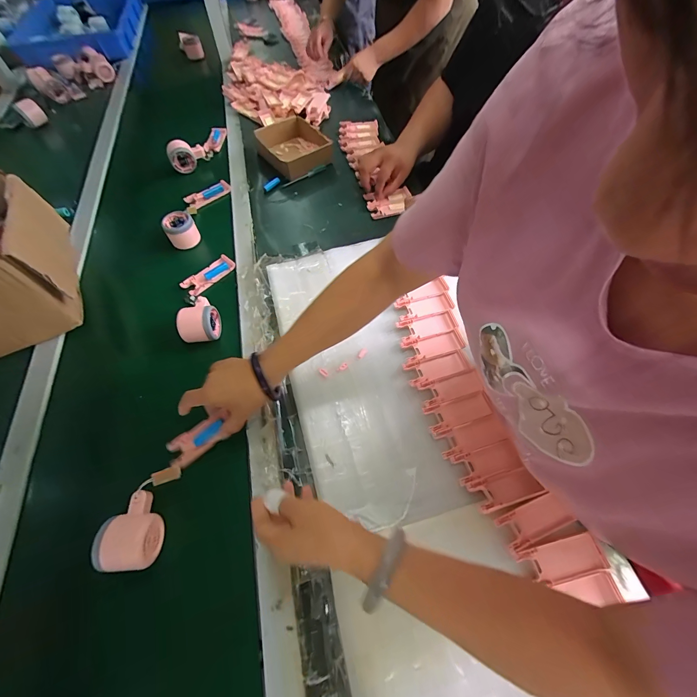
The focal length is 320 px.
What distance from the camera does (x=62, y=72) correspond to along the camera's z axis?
1077 mm

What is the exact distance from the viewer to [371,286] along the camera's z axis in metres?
0.400

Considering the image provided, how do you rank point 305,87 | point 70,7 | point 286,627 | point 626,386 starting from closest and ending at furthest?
point 626,386 < point 286,627 < point 305,87 < point 70,7

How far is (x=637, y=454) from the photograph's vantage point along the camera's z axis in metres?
0.194

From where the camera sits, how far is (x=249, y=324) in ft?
1.916

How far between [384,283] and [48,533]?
0.558 m

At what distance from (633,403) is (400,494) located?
311 millimetres

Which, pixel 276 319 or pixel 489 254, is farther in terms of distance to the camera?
pixel 276 319

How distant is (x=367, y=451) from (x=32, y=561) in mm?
457

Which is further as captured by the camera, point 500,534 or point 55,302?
point 55,302

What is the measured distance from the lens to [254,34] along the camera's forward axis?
4.095 feet

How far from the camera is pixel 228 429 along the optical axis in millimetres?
433

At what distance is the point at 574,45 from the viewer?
0.559ft

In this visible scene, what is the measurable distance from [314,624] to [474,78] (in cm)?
106.1

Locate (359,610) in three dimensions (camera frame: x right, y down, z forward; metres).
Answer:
(0.013, 0.300, 0.371)

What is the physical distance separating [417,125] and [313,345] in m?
0.655

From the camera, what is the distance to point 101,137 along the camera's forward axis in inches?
37.58

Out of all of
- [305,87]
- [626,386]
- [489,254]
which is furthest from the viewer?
[305,87]

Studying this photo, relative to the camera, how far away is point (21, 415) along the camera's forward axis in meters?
0.493

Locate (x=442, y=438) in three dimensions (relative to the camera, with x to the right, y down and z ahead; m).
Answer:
(0.137, 0.132, 0.474)

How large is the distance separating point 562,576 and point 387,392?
305 millimetres

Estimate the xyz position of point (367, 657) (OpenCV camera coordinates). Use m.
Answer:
(0.020, 0.330, 0.347)
